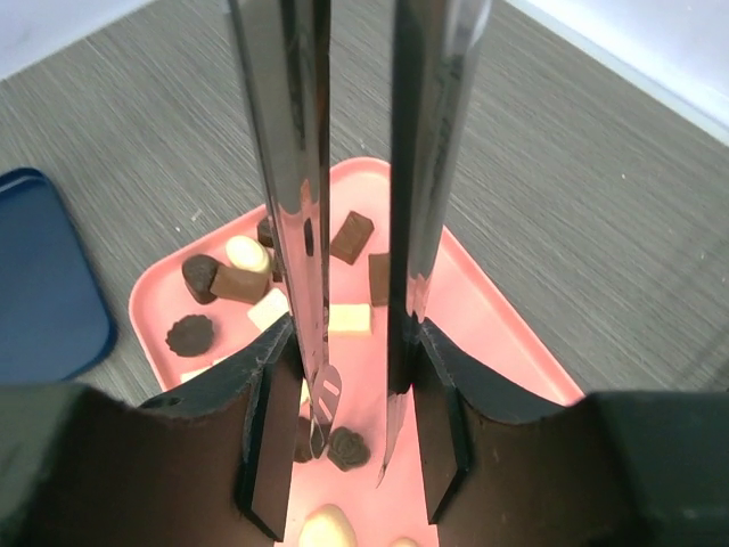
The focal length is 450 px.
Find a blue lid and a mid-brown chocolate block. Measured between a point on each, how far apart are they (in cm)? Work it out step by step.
Blue lid: at (57, 324), depth ≈ 31.1 cm
Mid-brown chocolate block: at (350, 239), depth ≈ 31.8 cm
Difference across the image ≈ 21.5 cm
Depth difference = 31.8 - 31.1 = 0.7 cm
Distance = √(difference across the image² + depth difference²) = √(21.5² + 0.7²) = 21.5 cm
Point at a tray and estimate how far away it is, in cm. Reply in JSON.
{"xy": [161, 301], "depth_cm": 31.5}
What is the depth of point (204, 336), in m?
0.286
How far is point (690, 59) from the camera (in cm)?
38.1
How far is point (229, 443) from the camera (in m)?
0.070
